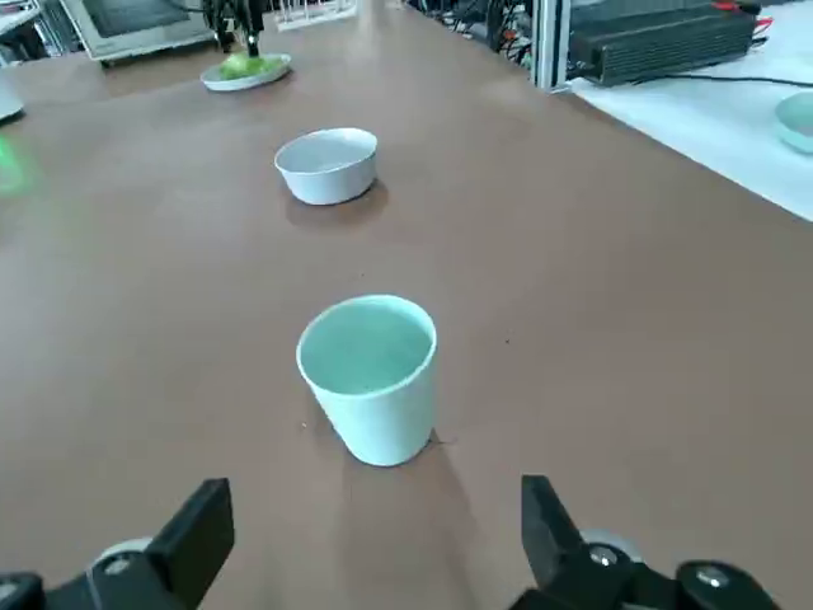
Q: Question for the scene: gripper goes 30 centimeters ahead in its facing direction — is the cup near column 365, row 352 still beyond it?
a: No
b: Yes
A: a
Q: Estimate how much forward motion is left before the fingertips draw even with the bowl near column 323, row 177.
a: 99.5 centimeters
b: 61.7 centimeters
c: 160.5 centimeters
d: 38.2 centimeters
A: d
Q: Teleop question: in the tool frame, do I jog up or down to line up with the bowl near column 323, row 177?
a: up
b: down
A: a
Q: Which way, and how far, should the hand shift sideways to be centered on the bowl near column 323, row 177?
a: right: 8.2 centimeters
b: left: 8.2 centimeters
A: b
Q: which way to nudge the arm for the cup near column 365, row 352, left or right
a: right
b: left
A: b
